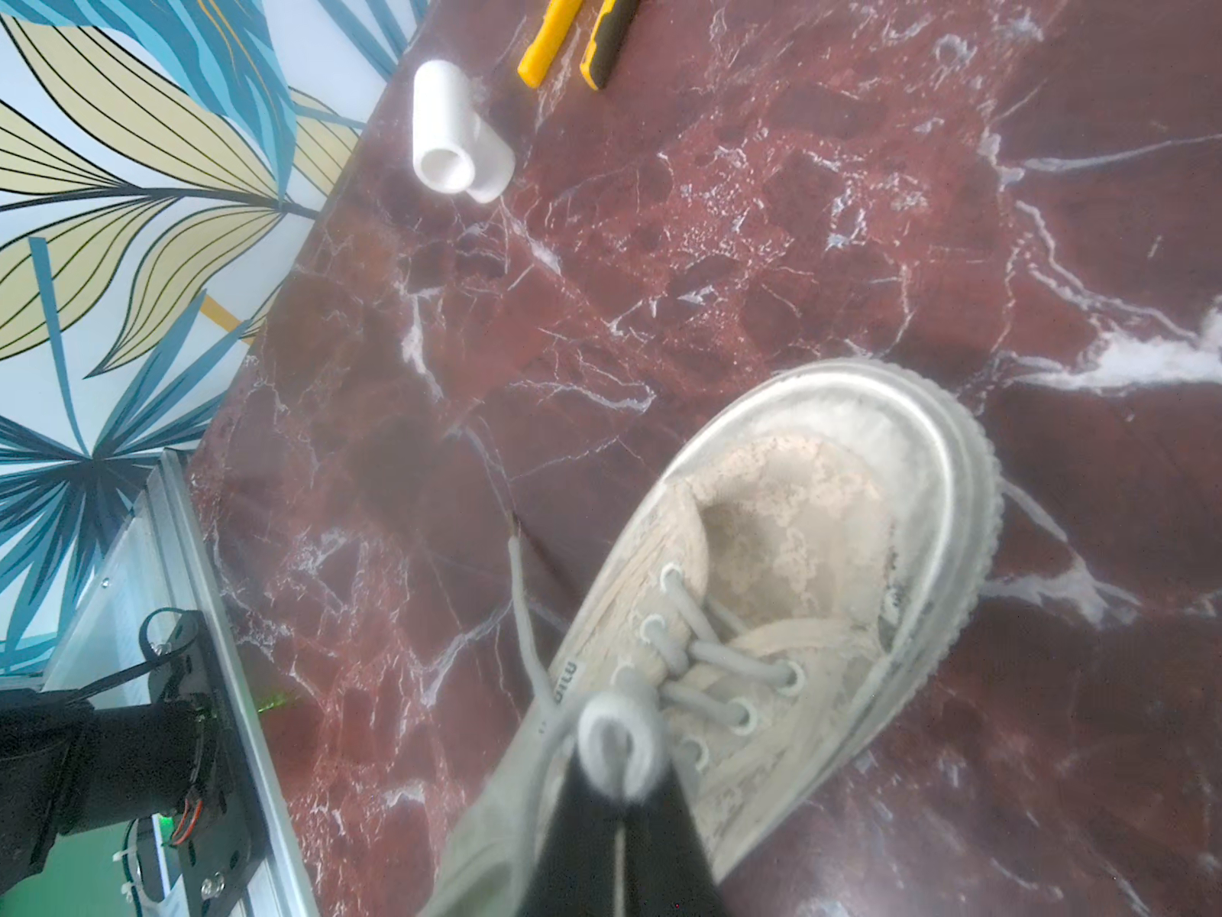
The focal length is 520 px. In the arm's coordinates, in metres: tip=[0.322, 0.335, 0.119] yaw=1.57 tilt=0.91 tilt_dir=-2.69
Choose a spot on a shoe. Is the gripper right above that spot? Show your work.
Shoe: at (782, 597)
Going straight down, the gripper lands at: (710, 714)
Error right in the picture ≈ 0.017 m
Error up in the picture ≈ 0.029 m
Picture right, in the arm's axes = (cos(yaw), sin(yaw)) = (cos(1.57), sin(1.57)) = (0.001, 1.000)
Picture up, in the arm's axes = (-sin(yaw), cos(yaw)) = (-1.000, 0.001)
Move = error right * picture right + error up * picture up = 0.017 * (0.001, 1.000) + 0.029 * (-1.000, 0.001) = (-0.029, 0.017) m
New position = tip + move = (0.322, 0.335) + (-0.029, 0.017) = (0.293, 0.352) m
Length of the move = sqrt((-0.029)^2 + 0.017^2) = 0.034 m
Lined up (within 0.02 m)? 0.034 >= 0.02, so no
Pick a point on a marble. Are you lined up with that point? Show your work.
Marble: at (1042, 199)
Going straight down, the gripper lands at: (710, 714)
Error right in the picture ≈ 0.108 m
Error up in the picture ≈ 0.149 m
Picture right, in the arm's axes = (cos(yaw), sin(yaw)) = (cos(1.57), sin(1.57)) = (0.001, 1.000)
Picture up, in the arm's axes = (-sin(yaw), cos(yaw)) = (-1.000, 0.001)
Move = error right * picture right + error up * picture up = 0.108 * (0.001, 1.000) + 0.149 * (-1.000, 0.001) = (-0.149, 0.108) m
New position = tip + move = (0.322, 0.335) + (-0.149, 0.108) = (0.173, 0.443) m
Length of the move = sqrt((-0.149)^2 + 0.108^2) = 0.184 m
Lined up (within 0.02 m)? 0.184 >= 0.02, so no
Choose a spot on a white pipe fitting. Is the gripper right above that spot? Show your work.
White pipe fitting: at (461, 154)
Going straight down, the gripper lands at: (710, 714)
Error right in the picture ≈ -0.135 m
Error up in the picture ≈ 0.256 m
Picture right, in the arm's axes = (cos(yaw), sin(yaw)) = (cos(1.57), sin(1.57)) = (0.001, 1.000)
Picture up, in the arm's axes = (-sin(yaw), cos(yaw)) = (-1.000, 0.001)
Move = error right * picture right + error up * picture up = -0.135 * (0.001, 1.000) + 0.256 * (-1.000, 0.001) = (-0.256, -0.135) m
New position = tip + move = (0.322, 0.335) + (-0.256, -0.135) = (0.066, 0.200) m
Length of the move = sqrt((-0.256)^2 + (-0.135)^2) = 0.289 m
Lined up (within 0.02 m)? 0.289 >= 0.02, so no
